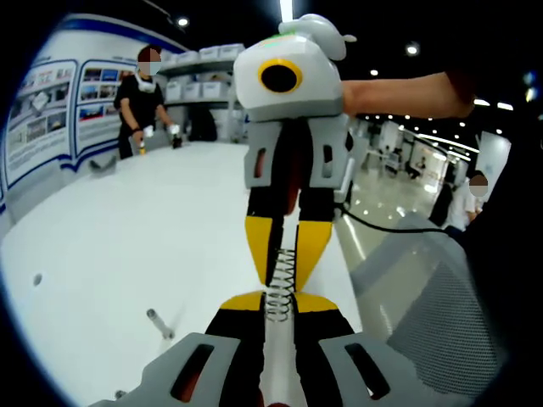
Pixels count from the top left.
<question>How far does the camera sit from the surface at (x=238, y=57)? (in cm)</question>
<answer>8.4 centimeters</answer>
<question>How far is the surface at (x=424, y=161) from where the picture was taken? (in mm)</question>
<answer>4342 millimeters</answer>
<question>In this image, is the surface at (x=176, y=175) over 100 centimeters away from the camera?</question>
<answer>no</answer>
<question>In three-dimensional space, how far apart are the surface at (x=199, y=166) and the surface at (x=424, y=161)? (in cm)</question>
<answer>660.9 centimeters</answer>
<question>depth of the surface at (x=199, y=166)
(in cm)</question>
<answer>77.4 centimeters</answer>
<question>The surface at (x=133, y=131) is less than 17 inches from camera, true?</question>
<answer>no</answer>
